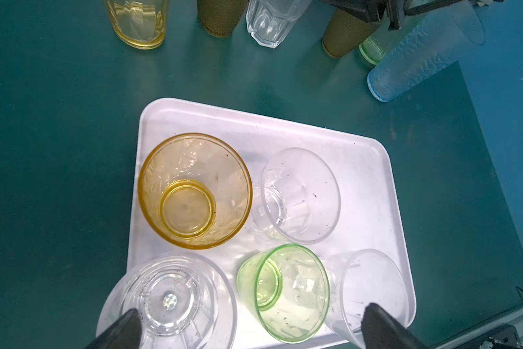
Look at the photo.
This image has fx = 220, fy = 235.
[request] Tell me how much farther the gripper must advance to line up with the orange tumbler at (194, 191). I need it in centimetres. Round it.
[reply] 15 cm
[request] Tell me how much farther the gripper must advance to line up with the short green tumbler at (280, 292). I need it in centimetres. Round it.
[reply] 11 cm
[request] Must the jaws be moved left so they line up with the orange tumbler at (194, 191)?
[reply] yep
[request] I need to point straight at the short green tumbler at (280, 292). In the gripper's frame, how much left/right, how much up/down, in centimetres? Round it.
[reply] right by 4 cm, then down by 12 cm
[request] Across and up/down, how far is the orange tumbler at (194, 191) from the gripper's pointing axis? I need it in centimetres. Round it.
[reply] left by 6 cm, then down by 2 cm
